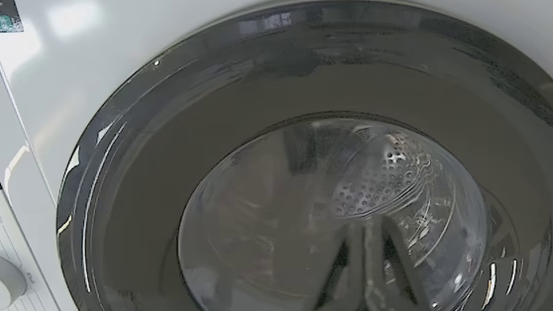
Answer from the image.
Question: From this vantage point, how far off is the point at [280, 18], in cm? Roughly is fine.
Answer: Somewhere near 32 cm.

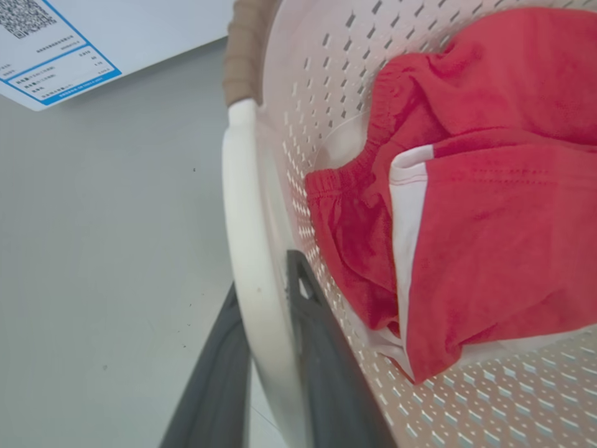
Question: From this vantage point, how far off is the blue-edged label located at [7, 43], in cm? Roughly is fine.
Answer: Somewhere near 15 cm.

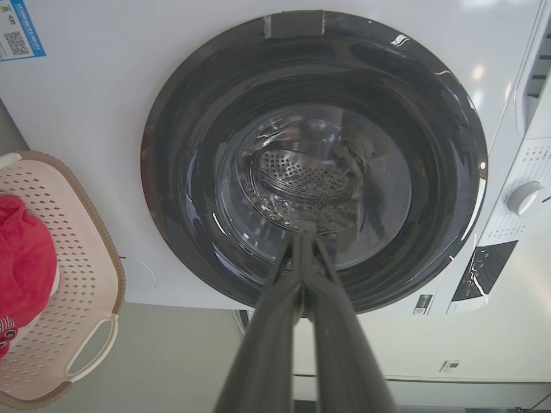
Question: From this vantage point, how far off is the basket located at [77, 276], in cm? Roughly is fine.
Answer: Somewhere near 51 cm.

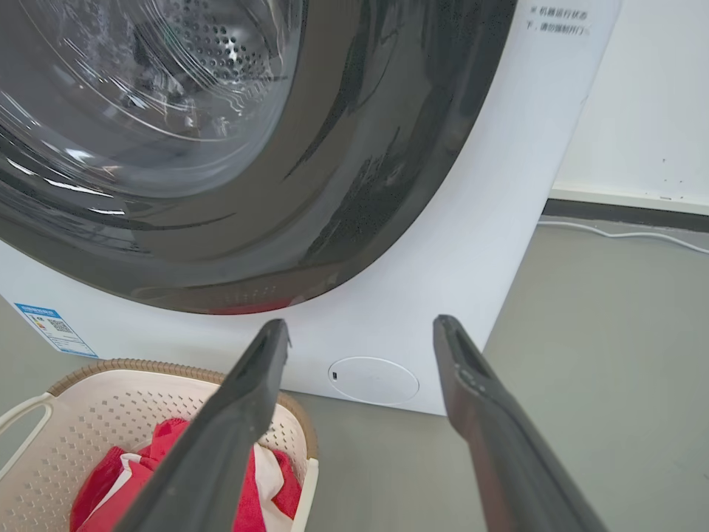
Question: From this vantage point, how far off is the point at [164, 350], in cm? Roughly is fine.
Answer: Somewhere near 47 cm.

